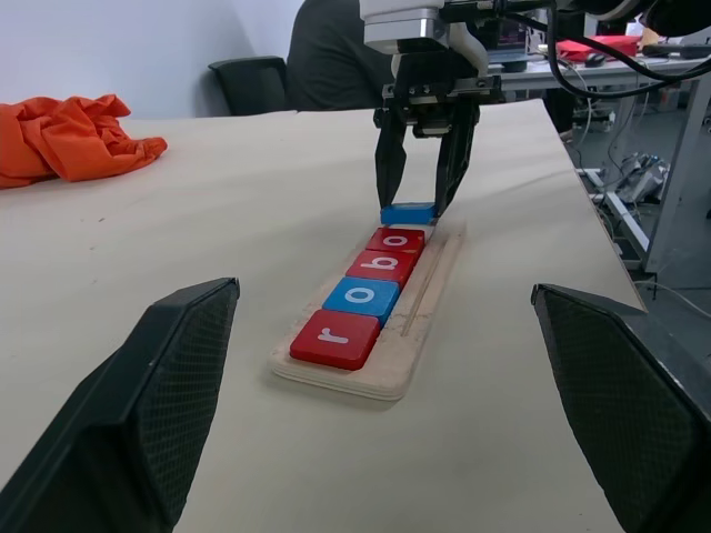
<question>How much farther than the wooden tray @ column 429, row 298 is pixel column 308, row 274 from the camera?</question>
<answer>About 4.3 centimetres.</answer>
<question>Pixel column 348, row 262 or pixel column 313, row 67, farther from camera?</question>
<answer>Pixel column 313, row 67.</answer>
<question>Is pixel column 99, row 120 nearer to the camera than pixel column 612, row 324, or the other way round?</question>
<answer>Pixel column 612, row 324.</answer>
